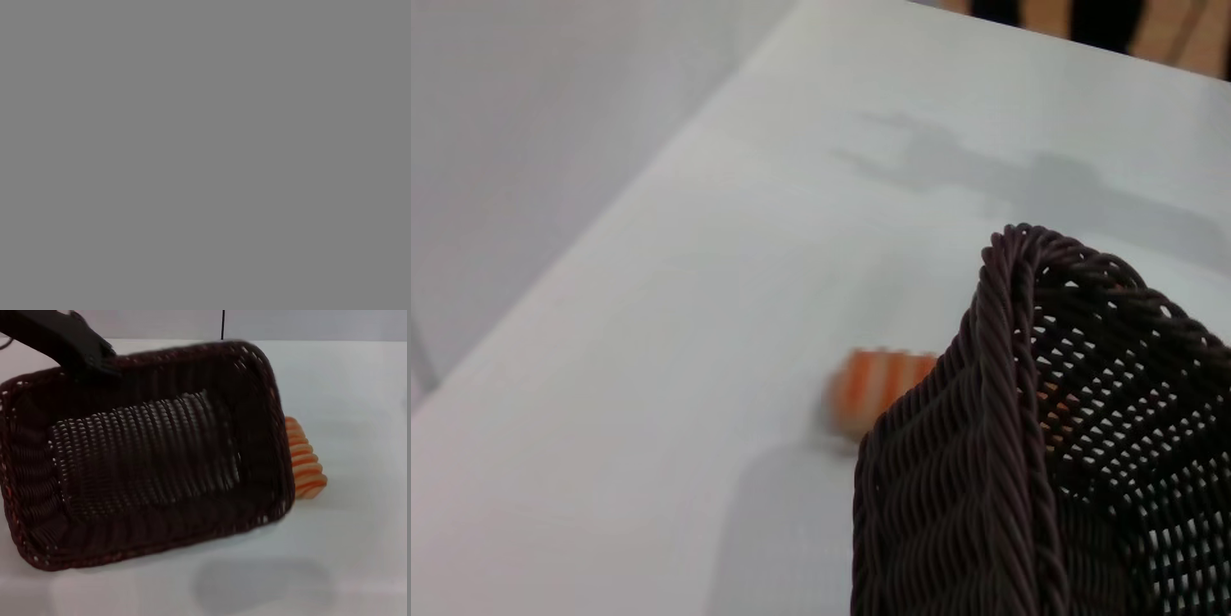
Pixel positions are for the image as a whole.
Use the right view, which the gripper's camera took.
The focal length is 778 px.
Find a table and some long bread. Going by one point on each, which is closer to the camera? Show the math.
Table: at (669, 322), depth ≈ 55.9 cm
Long bread: at (879, 386), depth ≈ 49.9 cm
Depths: 49.9 < 55.9
Answer: long bread
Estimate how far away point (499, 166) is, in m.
0.494
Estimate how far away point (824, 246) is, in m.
0.626
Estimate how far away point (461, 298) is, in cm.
51.0
